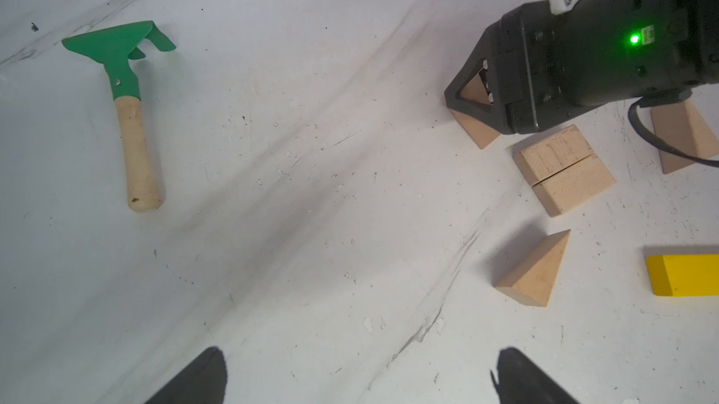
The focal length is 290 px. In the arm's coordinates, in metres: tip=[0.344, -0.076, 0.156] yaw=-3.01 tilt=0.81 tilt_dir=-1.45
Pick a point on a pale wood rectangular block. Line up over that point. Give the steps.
Pale wood rectangular block: pixel (547, 157)
Spot straight below the gripper: (363, 333)
Gap right in the image ≈ 0.158 m
Gap up in the image ≈ 0.130 m
Image right, in the arm's axes = (cos(yaw), sin(yaw)) = (cos(-3.01), sin(-3.01)) = (-0.991, -0.131)
Image up, in the arm's axes = (-sin(yaw), cos(yaw)) = (0.131, -0.991)
Move = gap right × image right + gap up × image up = 0.158 × (-0.991, -0.131) + 0.130 × (0.131, -0.991) = (-0.140, -0.150) m
New position = tip + move = (0.344, -0.076) + (-0.140, -0.150) = (0.204, -0.226) m
Length of the move = √((-0.140)² + (-0.150)²) = 0.205 m
Lined up before the move (within 0.02 m)? 0.205 ≥ 0.02, so no
